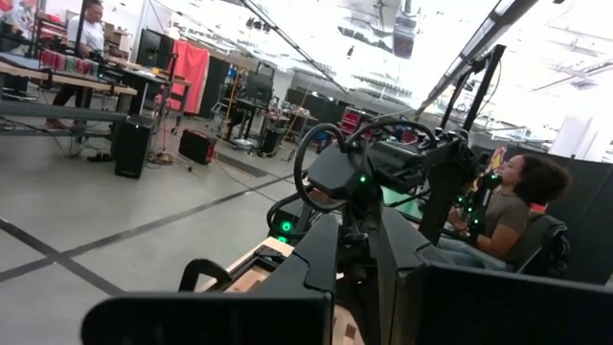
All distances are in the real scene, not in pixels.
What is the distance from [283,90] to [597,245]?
4853mm

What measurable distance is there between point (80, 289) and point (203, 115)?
486.4cm

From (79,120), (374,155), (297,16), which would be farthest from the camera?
(297,16)

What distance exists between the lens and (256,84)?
5.755 metres

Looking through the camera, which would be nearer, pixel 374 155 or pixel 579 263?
pixel 374 155

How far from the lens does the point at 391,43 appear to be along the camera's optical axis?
16.754 feet

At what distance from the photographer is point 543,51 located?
394.1cm

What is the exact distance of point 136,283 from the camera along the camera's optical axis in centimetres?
181.7

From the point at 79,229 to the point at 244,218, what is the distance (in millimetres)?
1452

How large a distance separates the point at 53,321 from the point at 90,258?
1.762 feet

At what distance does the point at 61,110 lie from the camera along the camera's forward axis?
115.21 inches

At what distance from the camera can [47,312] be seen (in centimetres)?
143.8

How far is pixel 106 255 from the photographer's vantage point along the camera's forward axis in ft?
6.456

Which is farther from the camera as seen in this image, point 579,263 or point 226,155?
point 226,155

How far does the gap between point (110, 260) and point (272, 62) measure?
4.569 m

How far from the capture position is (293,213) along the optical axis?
2.318 metres

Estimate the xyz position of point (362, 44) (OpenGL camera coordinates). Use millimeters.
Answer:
(926, 2232, -5293)

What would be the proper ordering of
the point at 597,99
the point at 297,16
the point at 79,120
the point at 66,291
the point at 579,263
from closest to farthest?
1. the point at 66,291
2. the point at 579,263
3. the point at 79,120
4. the point at 597,99
5. the point at 297,16

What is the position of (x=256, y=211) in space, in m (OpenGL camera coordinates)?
(-0.595, -0.412, -3.547)

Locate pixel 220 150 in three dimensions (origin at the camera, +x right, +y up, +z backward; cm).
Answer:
(-156.2, 43.1, -553.7)

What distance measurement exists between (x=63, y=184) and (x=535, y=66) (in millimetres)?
5725

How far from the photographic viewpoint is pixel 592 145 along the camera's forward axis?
392.7 centimetres

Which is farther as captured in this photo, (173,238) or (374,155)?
(173,238)
